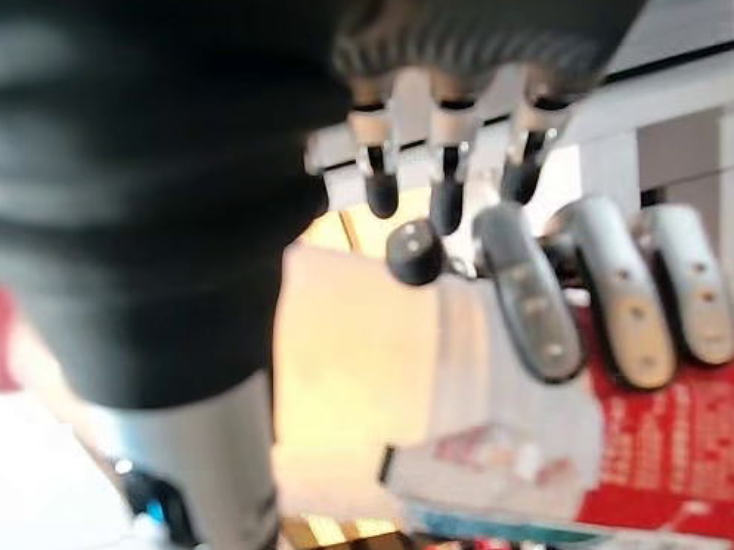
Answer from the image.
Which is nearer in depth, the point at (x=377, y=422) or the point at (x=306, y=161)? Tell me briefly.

The point at (x=306, y=161), I think.

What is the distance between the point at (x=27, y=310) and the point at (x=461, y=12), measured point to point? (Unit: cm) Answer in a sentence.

It's about 7.7 centimetres.

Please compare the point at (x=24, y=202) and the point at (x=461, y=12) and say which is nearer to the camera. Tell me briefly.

Should be the point at (x=24, y=202).

